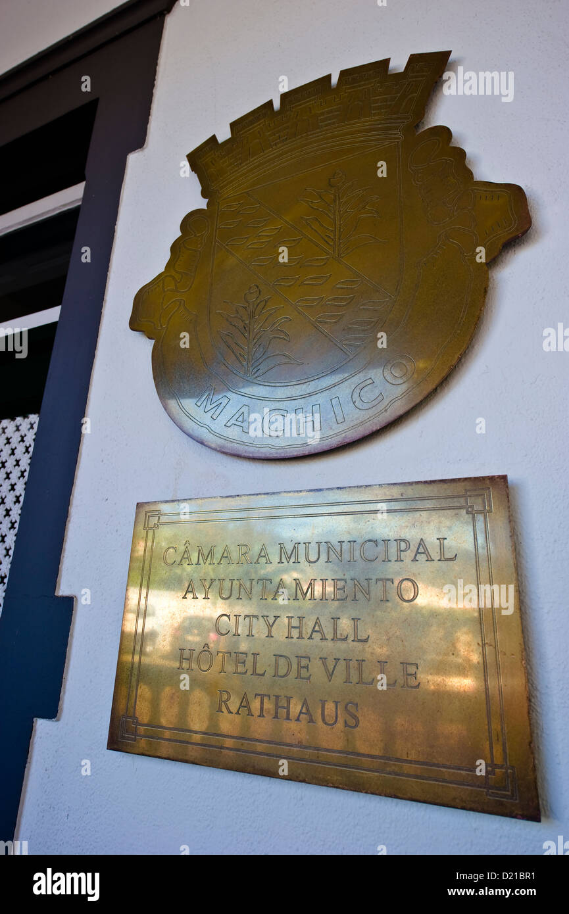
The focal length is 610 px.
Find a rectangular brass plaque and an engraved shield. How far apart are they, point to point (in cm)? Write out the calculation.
Rectangular brass plaque: pixel (335, 641), depth ≈ 62.7 cm
Engraved shield: pixel (325, 269), depth ≈ 78.4 cm
Gap in the image plane ≈ 42.7 cm
Depth gap = 78.4 - 62.7 = 15.7 cm
Straight-line distance = √(gap in the image plane² + depth gap²) = √(42.7² + 15.7²) = 45.5 cm
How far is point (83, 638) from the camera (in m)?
0.80
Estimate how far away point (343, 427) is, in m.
0.70
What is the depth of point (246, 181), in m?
0.91
